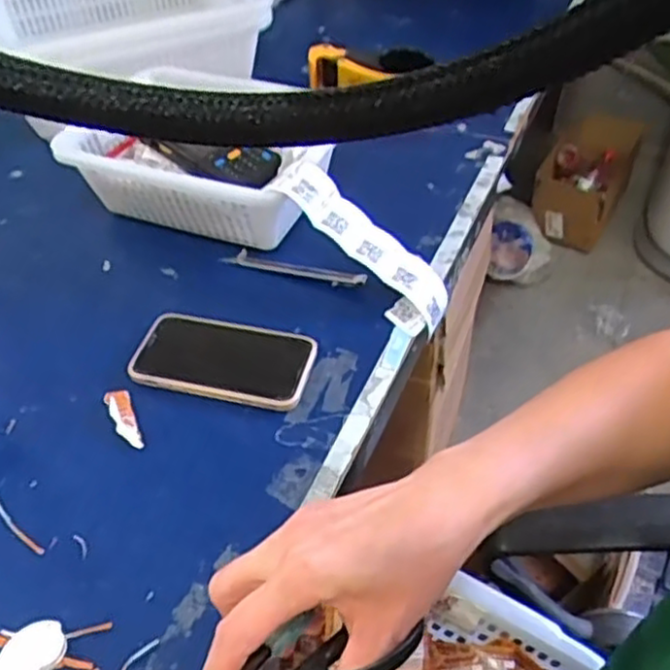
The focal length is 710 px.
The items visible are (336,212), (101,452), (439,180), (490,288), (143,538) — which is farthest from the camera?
(490,288)

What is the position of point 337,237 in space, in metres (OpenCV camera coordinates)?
(0.002, -0.089, 0.646)

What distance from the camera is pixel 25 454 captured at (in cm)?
56.3

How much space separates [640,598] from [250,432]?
0.891m

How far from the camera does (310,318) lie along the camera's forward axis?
25.89 inches

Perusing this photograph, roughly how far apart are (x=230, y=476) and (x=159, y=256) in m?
0.290

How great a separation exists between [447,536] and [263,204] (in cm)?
39.6

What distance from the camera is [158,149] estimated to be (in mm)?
722

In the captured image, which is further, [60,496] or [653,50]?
[653,50]

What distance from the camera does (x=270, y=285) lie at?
27.55 inches

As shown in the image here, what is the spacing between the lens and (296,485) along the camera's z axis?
53.5 cm

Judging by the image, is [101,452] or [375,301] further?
[375,301]

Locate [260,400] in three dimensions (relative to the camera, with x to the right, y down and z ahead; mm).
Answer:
(-61, 54, 580)

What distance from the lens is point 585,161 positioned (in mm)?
2008

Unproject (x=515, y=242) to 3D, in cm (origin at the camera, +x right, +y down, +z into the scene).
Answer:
(45.3, -23.3, 178.6)

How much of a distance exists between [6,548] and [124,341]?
0.207 m

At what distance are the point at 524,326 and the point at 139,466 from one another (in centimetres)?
133.4

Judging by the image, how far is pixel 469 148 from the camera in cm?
84.3

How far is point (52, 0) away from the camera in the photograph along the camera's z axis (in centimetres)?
99.6

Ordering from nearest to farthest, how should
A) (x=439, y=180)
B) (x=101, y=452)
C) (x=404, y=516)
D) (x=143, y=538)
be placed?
(x=404, y=516)
(x=143, y=538)
(x=101, y=452)
(x=439, y=180)

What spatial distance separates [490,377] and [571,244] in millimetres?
569

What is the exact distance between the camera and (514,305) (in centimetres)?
176.9

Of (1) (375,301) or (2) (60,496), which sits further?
(1) (375,301)
